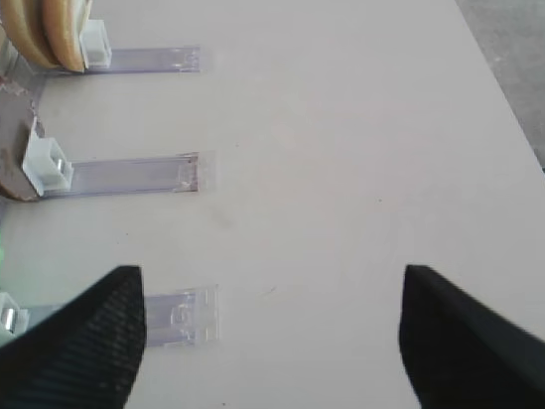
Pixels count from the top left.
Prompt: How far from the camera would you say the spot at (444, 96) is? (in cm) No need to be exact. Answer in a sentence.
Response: The z-distance from the camera to the spot at (444, 96) is 43cm.

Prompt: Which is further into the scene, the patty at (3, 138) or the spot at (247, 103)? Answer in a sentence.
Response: Comparing the patty at (3, 138) with the spot at (247, 103), the object at greater depth is the spot at (247, 103).

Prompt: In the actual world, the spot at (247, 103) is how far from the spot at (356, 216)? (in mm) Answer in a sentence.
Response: The Euclidean distance from the spot at (247, 103) to the spot at (356, 216) measures 140mm.

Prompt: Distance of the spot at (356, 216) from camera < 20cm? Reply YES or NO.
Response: NO.

